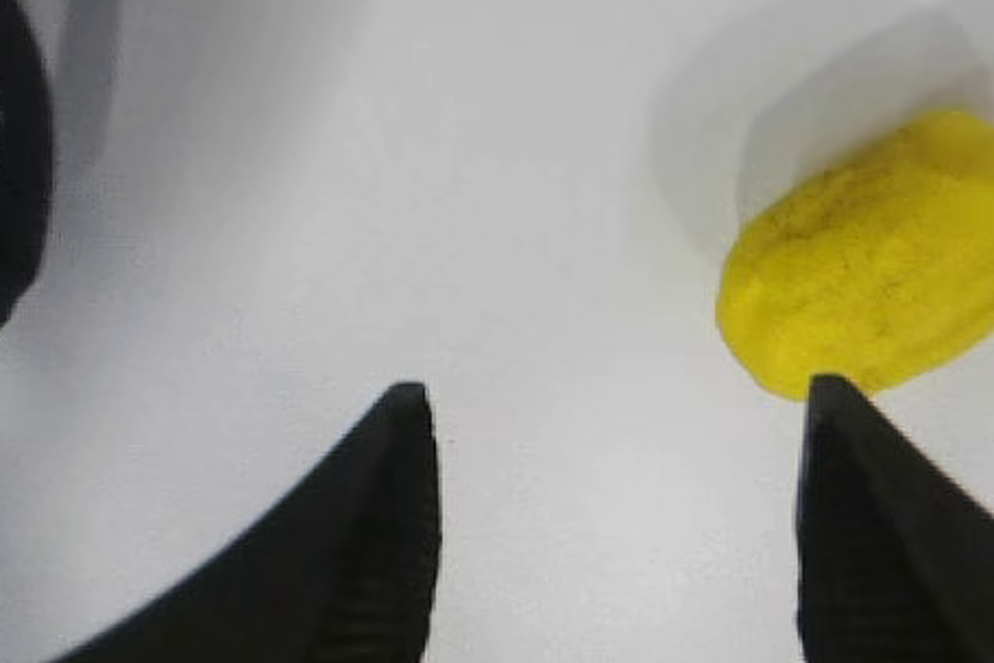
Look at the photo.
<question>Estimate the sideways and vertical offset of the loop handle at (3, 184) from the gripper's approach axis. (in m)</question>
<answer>0.151 m to the left, 0.030 m down</answer>
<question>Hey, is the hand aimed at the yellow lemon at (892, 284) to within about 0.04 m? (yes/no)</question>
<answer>No</answer>
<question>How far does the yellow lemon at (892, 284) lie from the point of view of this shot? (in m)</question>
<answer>Approx. 0.202 m</answer>
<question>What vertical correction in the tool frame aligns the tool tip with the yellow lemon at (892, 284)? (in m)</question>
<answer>0.020 m down</answer>
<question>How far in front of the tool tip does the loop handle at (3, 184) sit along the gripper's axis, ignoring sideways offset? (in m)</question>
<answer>Approx. 0.158 m</answer>
